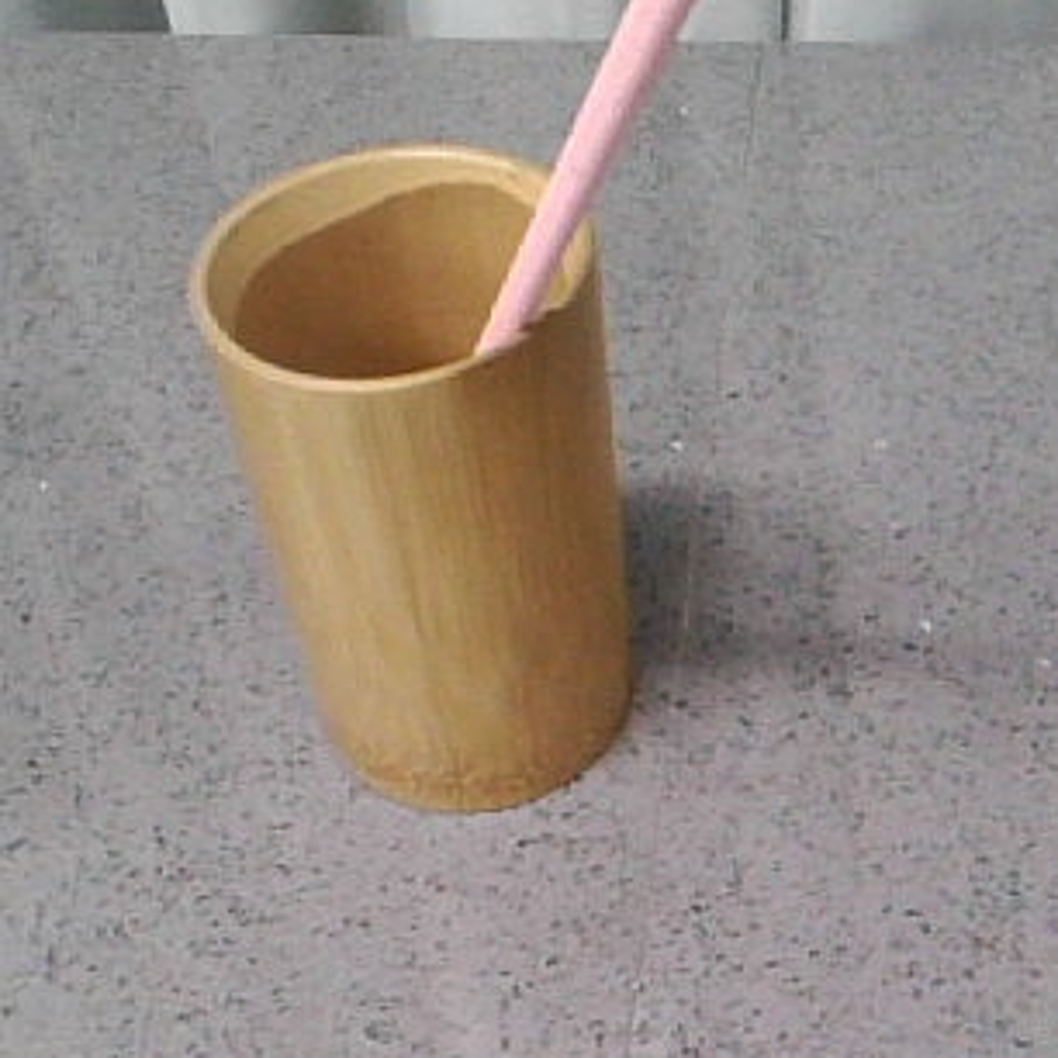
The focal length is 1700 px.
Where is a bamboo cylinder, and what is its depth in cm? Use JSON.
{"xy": [433, 485], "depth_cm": 32.5}
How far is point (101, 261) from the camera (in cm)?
56.8
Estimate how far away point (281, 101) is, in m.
0.63
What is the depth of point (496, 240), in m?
0.37
